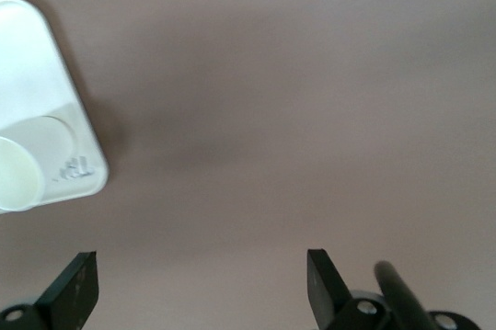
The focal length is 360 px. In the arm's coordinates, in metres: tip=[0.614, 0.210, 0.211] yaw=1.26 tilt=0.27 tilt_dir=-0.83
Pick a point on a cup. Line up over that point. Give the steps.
Cup: at (9, 165)
Going straight down, the gripper lands at: (240, 115)
Offset right in the image ≈ -0.198 m
Offset up in the image ≈ -0.026 m
Image right, in the arm's axes = (cos(yaw), sin(yaw)) = (cos(1.26), sin(1.26)) = (0.306, 0.952)
Image up, in the arm's axes = (-sin(yaw), cos(yaw)) = (-0.952, 0.306)
Move = offset right × image right + offset up × image up = -0.198 × (0.306, 0.952) + (-0.026) × (-0.952, 0.306) = (-0.036, -0.196) m
New position = tip + move = (0.614, 0.210) + (-0.036, -0.196) = (0.578, 0.014) m
Distance to move = √((-0.036)² + (-0.196)²) = 0.199 m
Lined up before the move (within 0.02 m)? 0.199 ≥ 0.02, so no
